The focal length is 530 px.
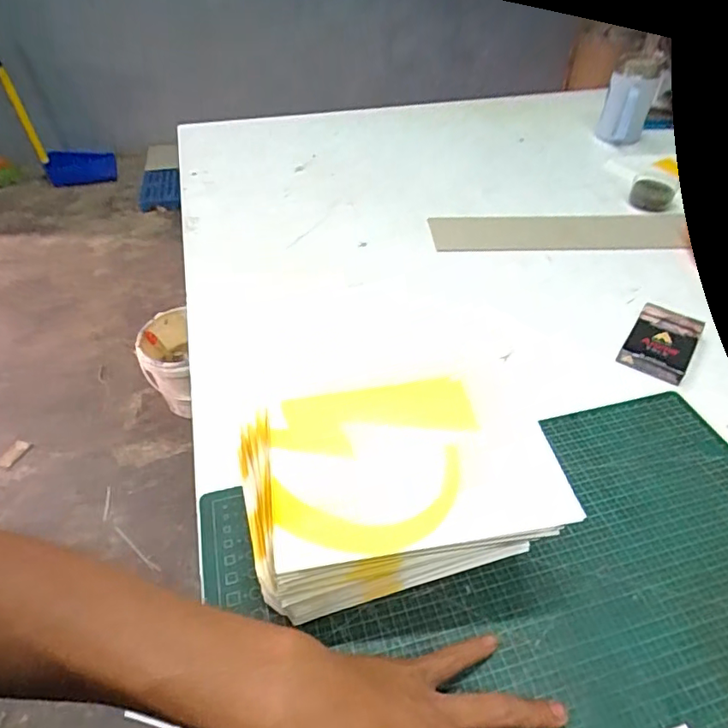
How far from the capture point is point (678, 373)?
20.43 inches

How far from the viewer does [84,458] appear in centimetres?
137.0

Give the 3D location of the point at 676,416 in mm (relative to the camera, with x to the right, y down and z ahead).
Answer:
(290, 49, 489)

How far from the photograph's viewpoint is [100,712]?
921 millimetres

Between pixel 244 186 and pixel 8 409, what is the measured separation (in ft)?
3.985

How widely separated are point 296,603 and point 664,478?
1.047 feet

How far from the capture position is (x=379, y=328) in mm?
850

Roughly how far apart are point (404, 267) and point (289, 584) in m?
0.491

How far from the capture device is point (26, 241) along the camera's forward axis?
2228 millimetres

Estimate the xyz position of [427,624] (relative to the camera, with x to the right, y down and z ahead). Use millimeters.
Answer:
(43, 175, 354)

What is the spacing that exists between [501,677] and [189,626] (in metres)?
0.197

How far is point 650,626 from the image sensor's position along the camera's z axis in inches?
13.98

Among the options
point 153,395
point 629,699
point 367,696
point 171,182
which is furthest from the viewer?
point 171,182

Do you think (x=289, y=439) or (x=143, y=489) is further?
(x=143, y=489)

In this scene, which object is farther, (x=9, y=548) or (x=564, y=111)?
(x=564, y=111)

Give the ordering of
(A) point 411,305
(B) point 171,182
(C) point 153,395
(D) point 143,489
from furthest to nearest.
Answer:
(B) point 171,182
(C) point 153,395
(D) point 143,489
(A) point 411,305

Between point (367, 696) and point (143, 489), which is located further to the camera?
point (143, 489)

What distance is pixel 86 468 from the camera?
134.4 cm

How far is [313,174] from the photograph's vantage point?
84.1 cm

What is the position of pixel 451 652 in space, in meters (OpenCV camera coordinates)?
(0.053, 0.174, 0.319)

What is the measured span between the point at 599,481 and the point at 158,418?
1.228 meters

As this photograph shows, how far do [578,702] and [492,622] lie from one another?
6.4 cm

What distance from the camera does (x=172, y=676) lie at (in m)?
0.248
